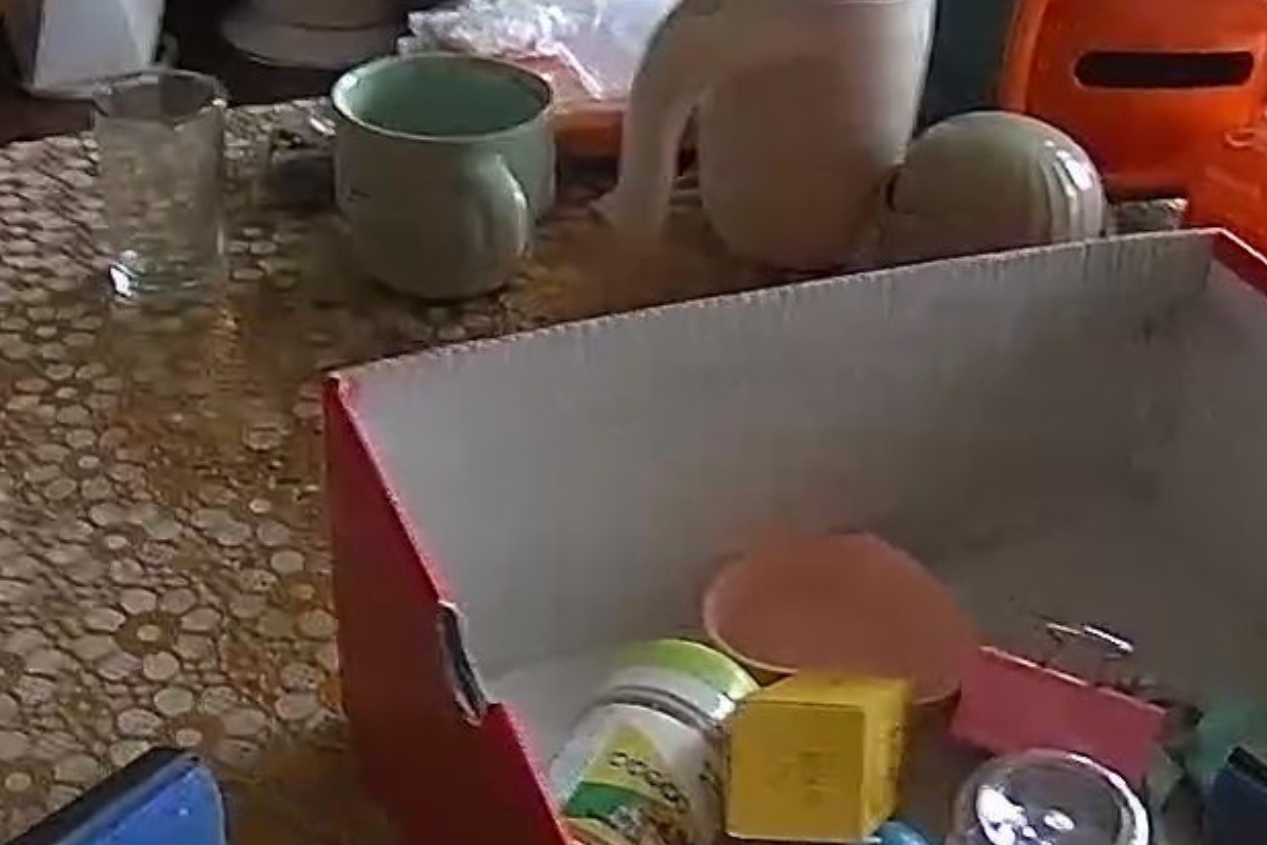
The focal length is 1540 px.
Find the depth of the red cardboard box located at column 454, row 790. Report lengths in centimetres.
Around 29.2 centimetres.
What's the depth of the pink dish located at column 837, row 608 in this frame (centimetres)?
Around 41.8 centimetres.
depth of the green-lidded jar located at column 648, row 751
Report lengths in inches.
Around 13.3 inches.
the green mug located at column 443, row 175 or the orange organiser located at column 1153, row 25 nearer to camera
The green mug.
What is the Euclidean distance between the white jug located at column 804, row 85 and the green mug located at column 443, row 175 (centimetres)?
Around 14.3 centimetres.
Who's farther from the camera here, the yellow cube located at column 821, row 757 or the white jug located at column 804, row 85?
The white jug.
